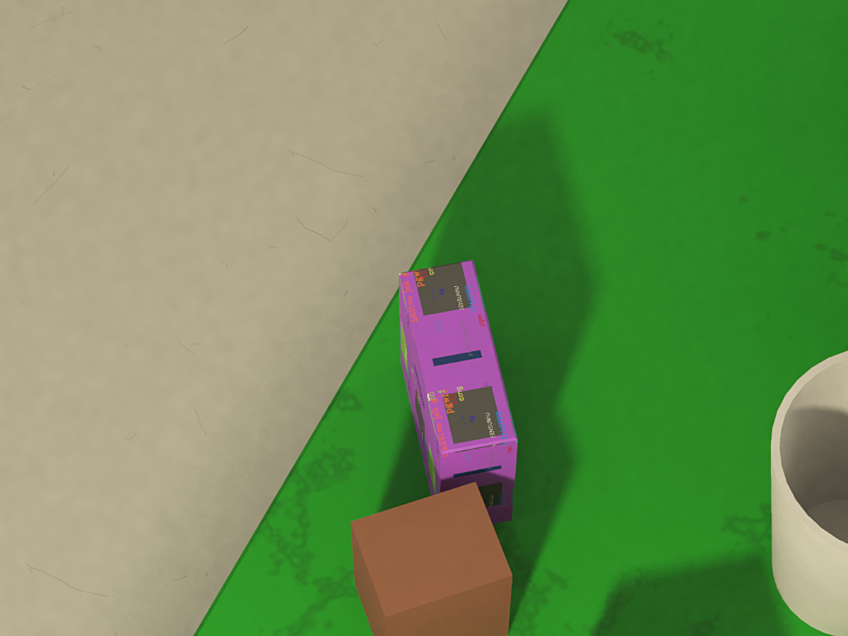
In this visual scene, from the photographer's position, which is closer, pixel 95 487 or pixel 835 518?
pixel 835 518

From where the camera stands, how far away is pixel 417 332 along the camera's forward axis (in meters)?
0.940

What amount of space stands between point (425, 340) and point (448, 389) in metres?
0.022

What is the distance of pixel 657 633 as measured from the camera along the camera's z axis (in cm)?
96.2

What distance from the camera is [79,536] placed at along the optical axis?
1771 millimetres

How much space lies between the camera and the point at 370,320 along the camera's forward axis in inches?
72.93

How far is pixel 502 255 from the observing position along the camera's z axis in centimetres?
104.1

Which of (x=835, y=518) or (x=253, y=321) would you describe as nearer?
(x=835, y=518)

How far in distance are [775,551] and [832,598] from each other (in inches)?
1.31

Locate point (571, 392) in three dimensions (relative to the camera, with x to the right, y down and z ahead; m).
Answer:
(0.059, 0.030, 1.011)

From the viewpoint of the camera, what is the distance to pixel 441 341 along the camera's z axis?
93.8cm

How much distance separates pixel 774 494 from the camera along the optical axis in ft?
2.948

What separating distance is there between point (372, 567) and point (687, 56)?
29.9 cm

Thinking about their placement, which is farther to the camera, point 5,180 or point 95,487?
point 5,180

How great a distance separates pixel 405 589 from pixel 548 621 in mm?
81

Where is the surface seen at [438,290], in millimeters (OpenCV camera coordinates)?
(5, -10, 949)

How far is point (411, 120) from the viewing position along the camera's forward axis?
1.935 m

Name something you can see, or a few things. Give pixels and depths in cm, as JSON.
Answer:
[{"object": "box", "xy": [456, 385], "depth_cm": 93.0}]
